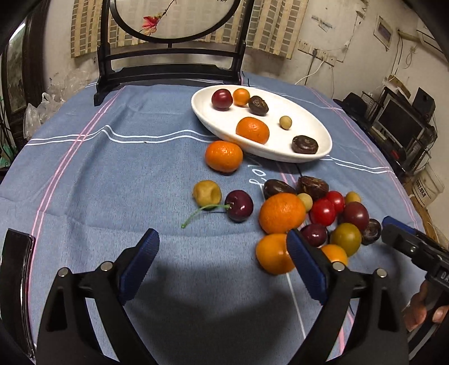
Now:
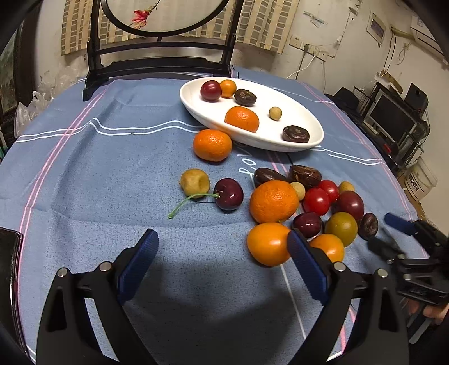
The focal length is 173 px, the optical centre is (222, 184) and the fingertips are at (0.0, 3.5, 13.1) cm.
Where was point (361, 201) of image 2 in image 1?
[366, 212]
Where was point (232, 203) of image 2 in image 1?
[242, 214]
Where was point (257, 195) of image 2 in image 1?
[266, 207]
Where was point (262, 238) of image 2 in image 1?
[270, 247]
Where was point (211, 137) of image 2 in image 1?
[223, 149]
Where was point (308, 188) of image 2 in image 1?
[316, 199]
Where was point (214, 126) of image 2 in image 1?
[226, 137]
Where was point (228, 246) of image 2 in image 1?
[237, 255]
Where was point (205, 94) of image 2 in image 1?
[216, 103]
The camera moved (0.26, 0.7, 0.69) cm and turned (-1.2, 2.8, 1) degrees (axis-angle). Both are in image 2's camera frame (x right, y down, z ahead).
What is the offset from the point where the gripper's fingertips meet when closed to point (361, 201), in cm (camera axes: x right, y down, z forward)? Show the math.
In image 1: (366, 212)
Lens distortion: too large to triangulate
Depth: about 14.9 cm
Right of the camera: about 15.8 cm
Down from the camera: about 1.9 cm
Offset = (right, down, depth) - fingertips = (15.8, 1.9, 14.9) - (0.0, 3.5, 13.1) = (15.8, -1.6, 1.8) cm
Between the fingers? no
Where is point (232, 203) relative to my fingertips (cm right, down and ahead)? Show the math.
In image 1: (242, 214)
Lens distortion: small
Without the rotation = (242, 214) rotated by (1.2, -2.8, -1) degrees = (234, 210)
Shift in y = 210 - 203 = 7 px, too small to triangulate
Depth: about 14.6 cm
Right of the camera = (x - centre x) * depth / focal length = (232 - 222) * 14.6 / 173 = 0.8 cm
Down from the camera = (y - centre y) * depth / focal length = (203 - 184) * 14.6 / 173 = 1.6 cm
Offset = (right, down, depth) - fingertips = (0.8, 1.6, 14.6) - (0.0, 3.5, 13.1) = (0.8, -1.9, 1.5) cm
Between the fingers? no
